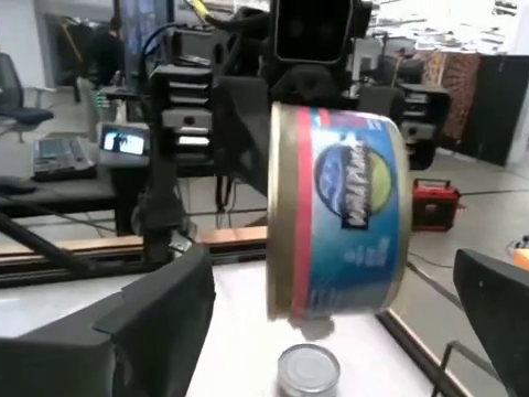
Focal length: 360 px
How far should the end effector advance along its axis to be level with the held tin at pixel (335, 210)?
~0.011 m
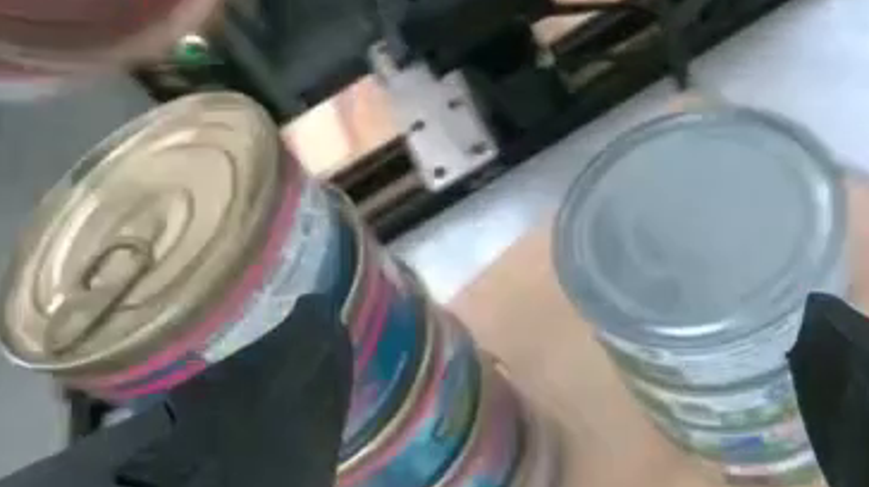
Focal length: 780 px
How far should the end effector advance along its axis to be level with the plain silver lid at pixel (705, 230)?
~0.107 m
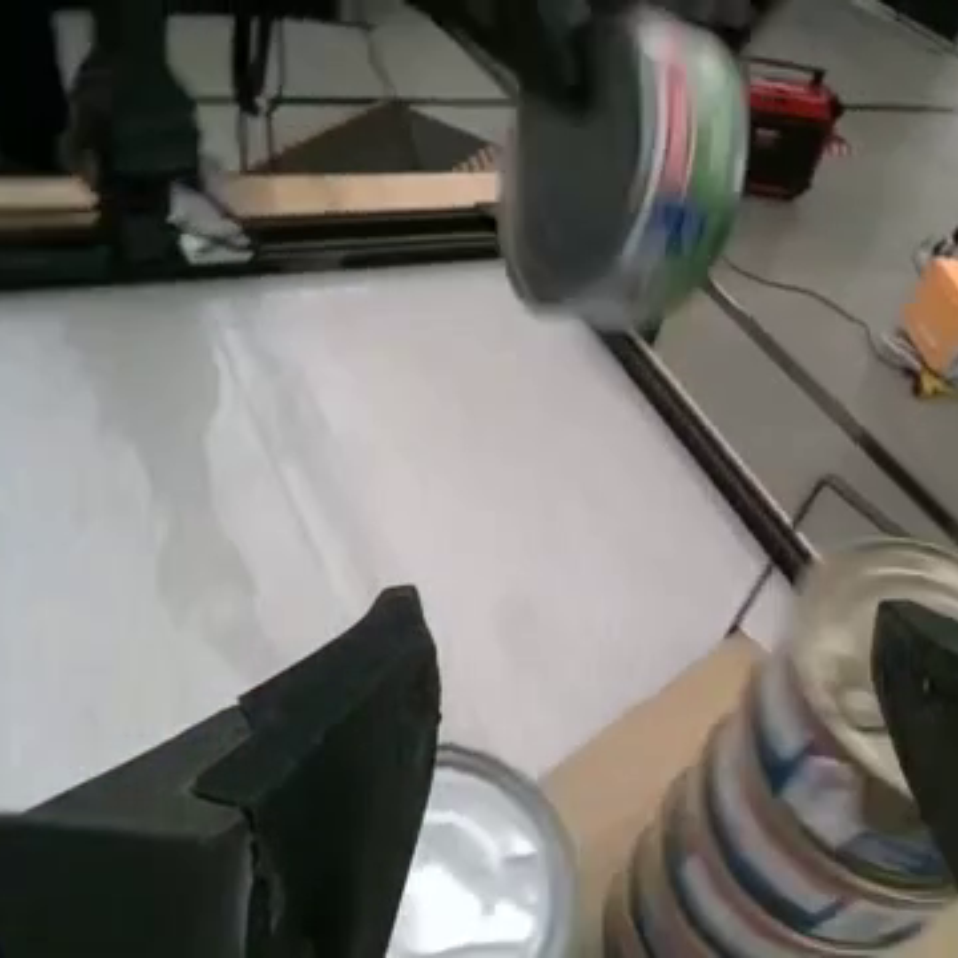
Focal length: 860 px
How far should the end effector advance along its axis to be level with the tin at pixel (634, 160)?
~0.152 m
